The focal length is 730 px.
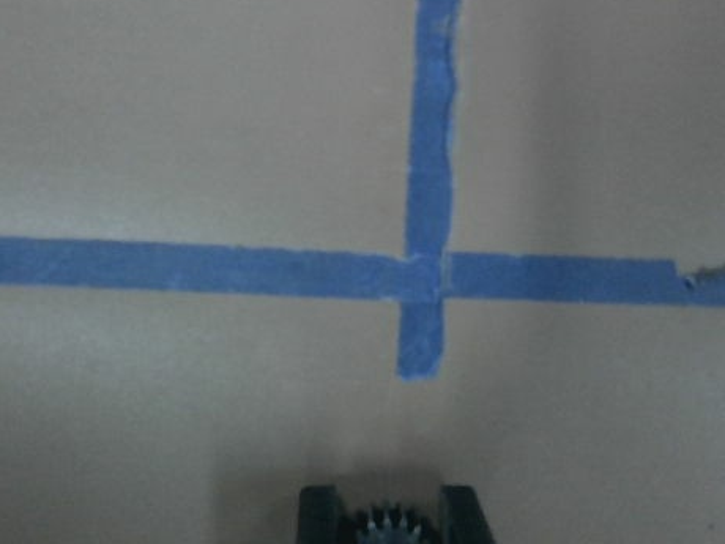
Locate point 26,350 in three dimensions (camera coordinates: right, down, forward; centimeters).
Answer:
(-7.0, 1.6, 14.9)

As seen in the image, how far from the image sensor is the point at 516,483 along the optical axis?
0.530 feet

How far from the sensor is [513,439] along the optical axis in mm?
161

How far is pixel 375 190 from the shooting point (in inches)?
6.11

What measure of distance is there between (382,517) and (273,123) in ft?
0.277

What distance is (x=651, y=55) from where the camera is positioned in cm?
16.0

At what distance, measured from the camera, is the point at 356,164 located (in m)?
0.155

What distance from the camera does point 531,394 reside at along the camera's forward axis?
0.161m

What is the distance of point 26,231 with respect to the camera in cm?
14.8

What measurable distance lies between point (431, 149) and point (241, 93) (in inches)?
1.63

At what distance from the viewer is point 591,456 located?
16.3cm

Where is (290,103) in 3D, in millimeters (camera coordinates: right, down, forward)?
(-15, -35, 153)

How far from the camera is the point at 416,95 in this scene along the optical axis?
0.509 ft

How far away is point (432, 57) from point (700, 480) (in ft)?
0.361

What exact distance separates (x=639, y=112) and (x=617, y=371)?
0.185 ft

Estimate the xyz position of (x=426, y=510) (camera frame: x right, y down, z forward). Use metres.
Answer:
(0.014, 0.052, 0.159)

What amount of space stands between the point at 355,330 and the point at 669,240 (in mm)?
71
